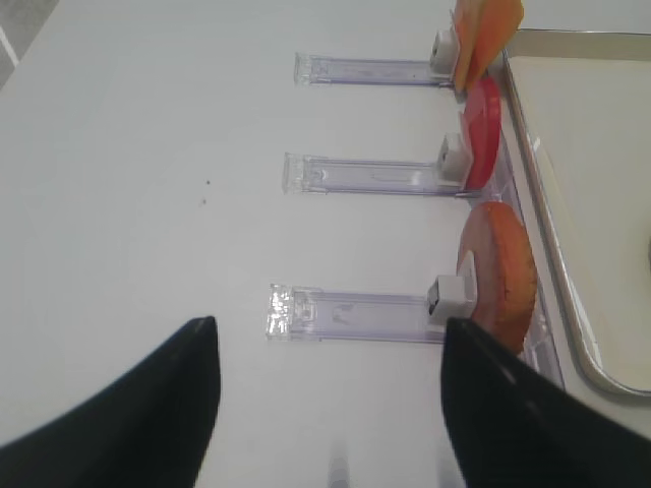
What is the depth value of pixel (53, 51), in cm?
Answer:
51.5 cm
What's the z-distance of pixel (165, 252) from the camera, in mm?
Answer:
372 mm
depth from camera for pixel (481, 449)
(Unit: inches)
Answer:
3.7 in
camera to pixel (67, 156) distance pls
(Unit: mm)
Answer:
429 mm
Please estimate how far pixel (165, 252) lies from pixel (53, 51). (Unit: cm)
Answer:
29.2 cm
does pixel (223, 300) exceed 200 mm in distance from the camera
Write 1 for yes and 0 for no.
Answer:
1
